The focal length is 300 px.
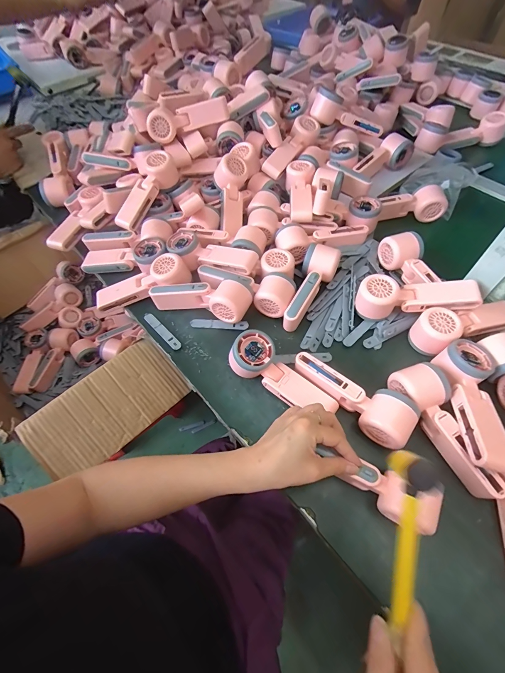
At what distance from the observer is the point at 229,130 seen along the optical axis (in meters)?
0.63

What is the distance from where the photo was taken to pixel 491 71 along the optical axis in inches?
37.74

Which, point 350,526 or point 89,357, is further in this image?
point 89,357

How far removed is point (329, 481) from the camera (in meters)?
0.38

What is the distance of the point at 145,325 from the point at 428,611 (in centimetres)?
51.6

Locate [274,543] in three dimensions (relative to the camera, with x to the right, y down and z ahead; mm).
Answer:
(36, 340, 495)

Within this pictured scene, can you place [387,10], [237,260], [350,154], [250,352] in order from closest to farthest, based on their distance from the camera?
[250,352] < [237,260] < [350,154] < [387,10]

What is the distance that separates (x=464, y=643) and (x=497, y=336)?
0.36 metres

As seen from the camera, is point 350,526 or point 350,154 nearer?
point 350,526

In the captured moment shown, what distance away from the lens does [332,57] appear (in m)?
0.85

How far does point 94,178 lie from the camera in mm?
625

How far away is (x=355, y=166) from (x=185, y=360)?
0.52 meters

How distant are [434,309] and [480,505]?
9.98 inches

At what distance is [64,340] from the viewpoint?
760 millimetres

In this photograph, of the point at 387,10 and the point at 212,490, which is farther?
the point at 387,10

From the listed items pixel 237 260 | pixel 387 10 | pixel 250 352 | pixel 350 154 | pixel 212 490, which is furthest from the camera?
pixel 387 10

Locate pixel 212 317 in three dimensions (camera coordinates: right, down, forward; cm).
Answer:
(-6.7, -3.3, 51.1)

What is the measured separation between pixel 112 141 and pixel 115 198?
0.594 feet

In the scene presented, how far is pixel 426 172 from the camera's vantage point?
2.082 ft

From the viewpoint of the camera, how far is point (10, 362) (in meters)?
0.79

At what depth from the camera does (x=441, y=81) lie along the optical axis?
83.0cm

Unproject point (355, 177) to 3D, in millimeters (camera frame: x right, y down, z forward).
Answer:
(206, -318, 603)

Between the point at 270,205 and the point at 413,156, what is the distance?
37.5 centimetres
